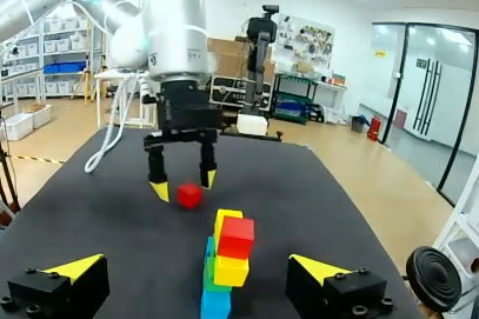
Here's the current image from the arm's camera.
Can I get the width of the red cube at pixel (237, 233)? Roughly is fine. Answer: 31 millimetres
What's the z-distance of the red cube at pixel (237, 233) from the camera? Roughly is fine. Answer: 222 millimetres
